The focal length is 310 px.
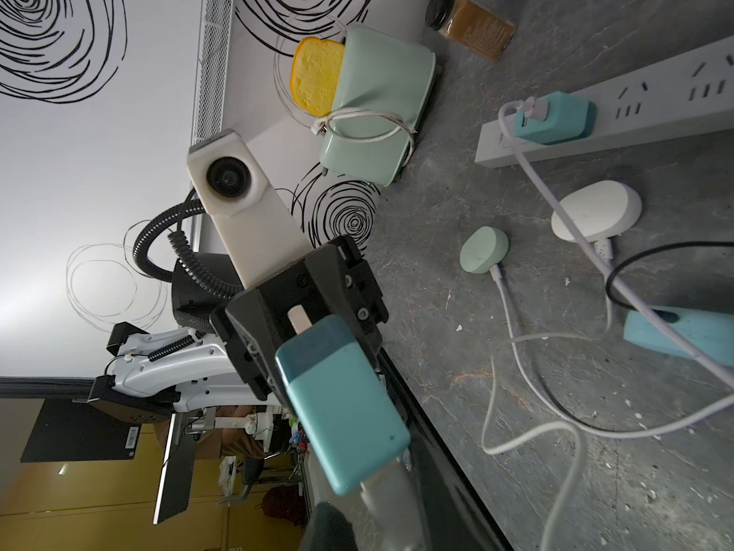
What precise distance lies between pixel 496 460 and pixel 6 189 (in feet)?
2.809

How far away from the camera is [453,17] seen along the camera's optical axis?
16.37 inches

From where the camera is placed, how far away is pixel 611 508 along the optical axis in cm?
22.9

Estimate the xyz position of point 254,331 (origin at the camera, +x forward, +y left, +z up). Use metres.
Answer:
(0.142, 0.053, -0.025)

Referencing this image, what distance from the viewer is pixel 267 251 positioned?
0.536 ft

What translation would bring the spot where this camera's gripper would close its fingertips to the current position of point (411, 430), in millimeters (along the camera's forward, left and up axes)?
(277, -56, -121)

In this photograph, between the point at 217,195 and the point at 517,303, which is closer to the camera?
the point at 217,195

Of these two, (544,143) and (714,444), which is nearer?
(714,444)

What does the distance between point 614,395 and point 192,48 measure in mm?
757

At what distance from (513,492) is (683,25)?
0.380m

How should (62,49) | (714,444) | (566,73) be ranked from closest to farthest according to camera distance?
(714,444) → (566,73) → (62,49)

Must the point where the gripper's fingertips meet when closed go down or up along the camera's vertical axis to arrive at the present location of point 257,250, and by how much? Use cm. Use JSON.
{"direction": "up", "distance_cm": 6.3}

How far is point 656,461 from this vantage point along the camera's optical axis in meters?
0.226

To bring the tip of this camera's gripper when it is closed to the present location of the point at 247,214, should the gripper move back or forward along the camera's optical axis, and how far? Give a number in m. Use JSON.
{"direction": "forward", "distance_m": 0.072}

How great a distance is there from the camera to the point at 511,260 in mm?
394

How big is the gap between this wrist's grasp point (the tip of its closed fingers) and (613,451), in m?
0.252

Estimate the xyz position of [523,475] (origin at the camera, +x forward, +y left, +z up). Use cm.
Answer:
(27.5, -13.5, -16.1)

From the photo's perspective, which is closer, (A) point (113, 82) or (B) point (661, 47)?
(B) point (661, 47)

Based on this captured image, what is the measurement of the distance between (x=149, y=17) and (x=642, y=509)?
0.835 m

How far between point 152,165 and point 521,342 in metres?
0.685

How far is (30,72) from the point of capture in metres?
0.478

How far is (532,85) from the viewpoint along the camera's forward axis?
1.247 ft

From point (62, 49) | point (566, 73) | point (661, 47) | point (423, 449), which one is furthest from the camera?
point (62, 49)

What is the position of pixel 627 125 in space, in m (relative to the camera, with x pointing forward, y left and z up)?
(0.255, -0.205, 0.111)

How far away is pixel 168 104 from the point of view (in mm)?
554

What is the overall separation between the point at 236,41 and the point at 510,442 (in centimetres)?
72.0

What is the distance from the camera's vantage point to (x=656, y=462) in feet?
0.741
